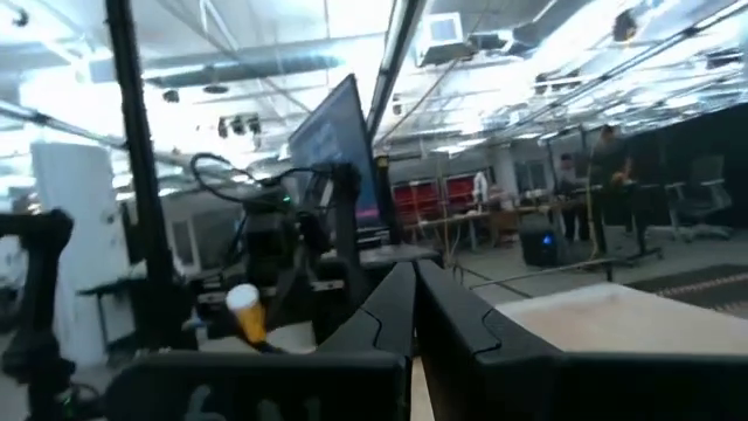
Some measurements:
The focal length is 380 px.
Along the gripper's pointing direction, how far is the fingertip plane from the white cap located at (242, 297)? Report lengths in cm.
about 19.7 cm
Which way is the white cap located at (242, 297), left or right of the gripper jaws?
left
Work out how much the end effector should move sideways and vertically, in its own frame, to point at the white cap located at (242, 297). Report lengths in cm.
13.6 cm left, 13.8 cm down
